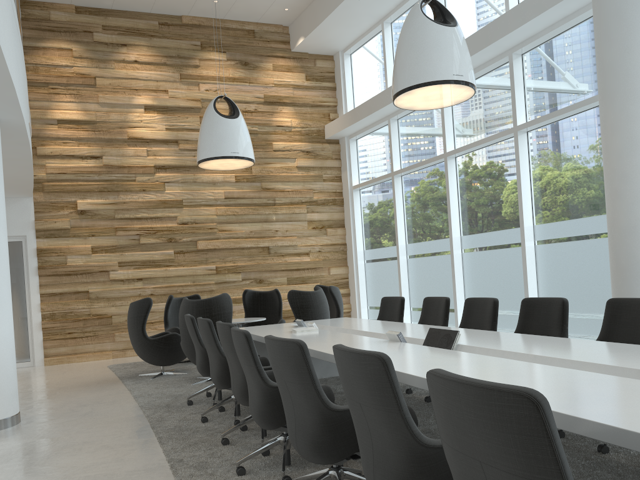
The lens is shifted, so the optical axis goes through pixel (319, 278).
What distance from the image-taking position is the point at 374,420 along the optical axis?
7.18ft

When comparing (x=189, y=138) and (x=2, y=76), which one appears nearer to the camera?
(x=2, y=76)

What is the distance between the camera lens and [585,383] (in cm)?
236

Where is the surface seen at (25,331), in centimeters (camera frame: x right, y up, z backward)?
(-539, -97, -1016)

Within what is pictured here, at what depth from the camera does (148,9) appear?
10788 mm

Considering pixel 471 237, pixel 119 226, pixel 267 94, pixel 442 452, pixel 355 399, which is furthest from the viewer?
pixel 267 94

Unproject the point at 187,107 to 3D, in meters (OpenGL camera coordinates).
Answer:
(-2.65, 3.43, -11.11)

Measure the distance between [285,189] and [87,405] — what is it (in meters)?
6.70

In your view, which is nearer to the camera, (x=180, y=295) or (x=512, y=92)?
(x=512, y=92)

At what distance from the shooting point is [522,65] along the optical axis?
780 centimetres

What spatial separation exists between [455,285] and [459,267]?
314 mm

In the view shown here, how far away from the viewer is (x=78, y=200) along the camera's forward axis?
10.4 m

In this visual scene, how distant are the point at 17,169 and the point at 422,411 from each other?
259 inches

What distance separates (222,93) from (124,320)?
4.97 m

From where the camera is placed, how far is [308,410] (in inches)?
109

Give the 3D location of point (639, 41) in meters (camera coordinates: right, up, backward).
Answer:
(3.06, 2.28, -5.32)

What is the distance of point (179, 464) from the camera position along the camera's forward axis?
3936 mm

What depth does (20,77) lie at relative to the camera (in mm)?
5655

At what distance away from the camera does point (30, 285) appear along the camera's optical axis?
33.1 ft

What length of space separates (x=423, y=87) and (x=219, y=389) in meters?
3.77

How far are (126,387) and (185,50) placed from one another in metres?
7.15

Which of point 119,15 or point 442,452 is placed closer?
point 442,452

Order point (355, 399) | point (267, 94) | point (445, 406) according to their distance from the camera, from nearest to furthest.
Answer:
point (445, 406)
point (355, 399)
point (267, 94)
